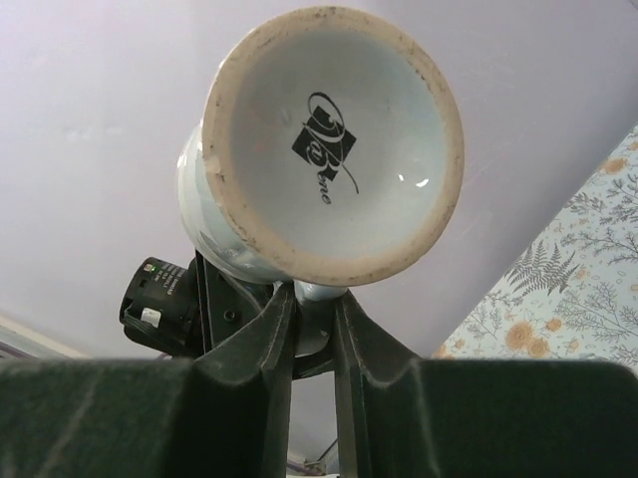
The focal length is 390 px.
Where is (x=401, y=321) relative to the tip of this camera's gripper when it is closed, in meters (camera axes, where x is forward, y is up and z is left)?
(0.600, -0.130, -0.158)

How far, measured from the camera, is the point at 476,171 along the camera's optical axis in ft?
2.19

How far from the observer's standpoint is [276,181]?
96mm

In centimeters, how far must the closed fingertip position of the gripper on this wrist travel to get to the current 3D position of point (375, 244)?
5.7

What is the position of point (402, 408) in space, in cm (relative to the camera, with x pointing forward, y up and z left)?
(3.9, -1.6, -0.8)

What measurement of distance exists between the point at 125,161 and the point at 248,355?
647 millimetres

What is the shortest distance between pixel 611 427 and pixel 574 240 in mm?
662

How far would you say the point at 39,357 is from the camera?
2.269 ft

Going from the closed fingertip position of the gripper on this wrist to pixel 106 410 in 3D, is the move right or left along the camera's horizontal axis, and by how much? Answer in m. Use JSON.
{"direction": "left", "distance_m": 0.016}

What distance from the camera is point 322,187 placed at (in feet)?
0.33

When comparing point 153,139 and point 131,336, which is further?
point 153,139

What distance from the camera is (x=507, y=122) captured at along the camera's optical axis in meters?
0.65

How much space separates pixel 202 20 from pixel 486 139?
0.48 m

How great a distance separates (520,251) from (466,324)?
6.74 inches

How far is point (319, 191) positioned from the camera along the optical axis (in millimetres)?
100

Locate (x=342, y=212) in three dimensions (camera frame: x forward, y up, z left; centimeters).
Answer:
(10.0, 0.8, -0.6)

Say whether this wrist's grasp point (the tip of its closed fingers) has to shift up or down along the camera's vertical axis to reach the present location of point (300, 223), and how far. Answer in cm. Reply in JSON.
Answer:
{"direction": "up", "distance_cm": 2.4}

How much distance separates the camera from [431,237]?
98mm

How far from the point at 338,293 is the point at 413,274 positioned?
0.62 m

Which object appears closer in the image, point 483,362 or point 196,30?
point 483,362

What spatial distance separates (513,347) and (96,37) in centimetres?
76.8

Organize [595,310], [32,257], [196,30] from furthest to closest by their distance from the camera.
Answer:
[32,257], [196,30], [595,310]

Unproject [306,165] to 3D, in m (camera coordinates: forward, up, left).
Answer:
(0.099, 0.020, 0.003)

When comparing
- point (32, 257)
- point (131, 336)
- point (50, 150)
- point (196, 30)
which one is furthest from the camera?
point (32, 257)

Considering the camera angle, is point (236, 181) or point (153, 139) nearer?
point (236, 181)

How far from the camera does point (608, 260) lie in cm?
51.8

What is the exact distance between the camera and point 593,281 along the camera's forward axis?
1.702ft
